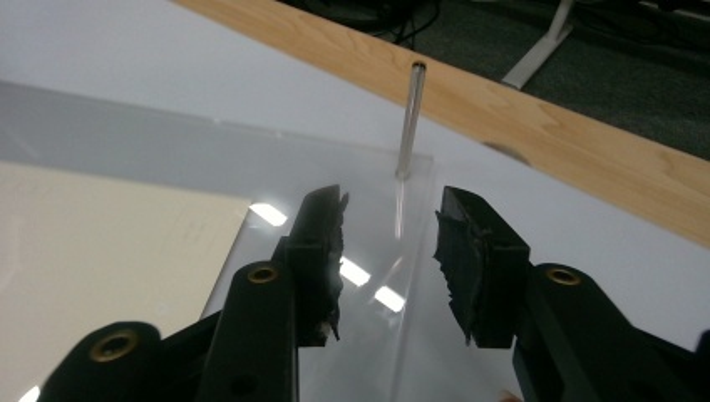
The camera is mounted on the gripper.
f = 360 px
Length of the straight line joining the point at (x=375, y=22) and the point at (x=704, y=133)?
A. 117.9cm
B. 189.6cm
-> A. 117.9cm
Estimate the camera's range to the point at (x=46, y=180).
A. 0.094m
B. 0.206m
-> B. 0.206m
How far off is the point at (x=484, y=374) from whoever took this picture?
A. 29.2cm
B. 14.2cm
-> B. 14.2cm
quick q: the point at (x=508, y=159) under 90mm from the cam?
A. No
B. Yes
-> A. No
